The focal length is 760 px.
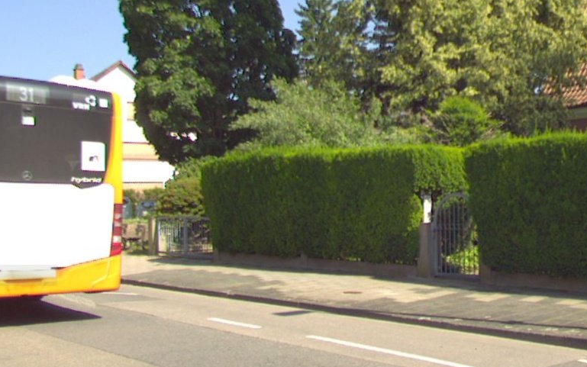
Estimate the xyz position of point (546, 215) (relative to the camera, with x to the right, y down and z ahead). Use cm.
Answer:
(383, 47, 1114)

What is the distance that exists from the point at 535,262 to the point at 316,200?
522cm

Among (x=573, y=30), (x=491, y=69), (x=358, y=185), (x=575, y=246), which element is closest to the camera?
(x=575, y=246)

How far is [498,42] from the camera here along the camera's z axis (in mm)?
20042

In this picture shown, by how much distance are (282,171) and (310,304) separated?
5.35 meters

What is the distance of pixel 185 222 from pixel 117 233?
473 inches

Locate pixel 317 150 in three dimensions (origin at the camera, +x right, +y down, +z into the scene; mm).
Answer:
(506, -653, 15590)

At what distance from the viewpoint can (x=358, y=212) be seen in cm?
1460

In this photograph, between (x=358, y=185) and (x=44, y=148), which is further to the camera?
(x=358, y=185)

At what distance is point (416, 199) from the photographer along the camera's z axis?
1350 cm

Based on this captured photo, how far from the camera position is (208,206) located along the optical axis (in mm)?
18848

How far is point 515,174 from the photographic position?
11663mm

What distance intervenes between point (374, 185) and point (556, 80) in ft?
33.2

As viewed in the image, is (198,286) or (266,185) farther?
(266,185)

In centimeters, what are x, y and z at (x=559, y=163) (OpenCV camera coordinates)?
(397, -29, 1099)

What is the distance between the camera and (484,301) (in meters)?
10.6

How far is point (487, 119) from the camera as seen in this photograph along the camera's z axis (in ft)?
52.3

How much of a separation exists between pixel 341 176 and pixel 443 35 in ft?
25.7

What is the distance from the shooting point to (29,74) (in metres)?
9.55

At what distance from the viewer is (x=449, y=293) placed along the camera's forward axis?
37.4 feet

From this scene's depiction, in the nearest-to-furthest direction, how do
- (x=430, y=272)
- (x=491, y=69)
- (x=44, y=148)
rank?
1. (x=44, y=148)
2. (x=430, y=272)
3. (x=491, y=69)

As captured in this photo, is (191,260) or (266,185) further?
(191,260)

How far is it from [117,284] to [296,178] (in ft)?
21.8
